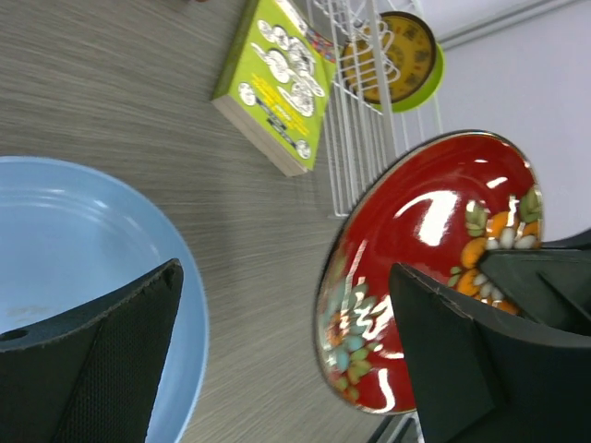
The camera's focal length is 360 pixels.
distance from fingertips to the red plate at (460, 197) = 0.103 m
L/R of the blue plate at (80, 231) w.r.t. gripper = Left
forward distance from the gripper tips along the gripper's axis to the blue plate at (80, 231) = 0.054 m
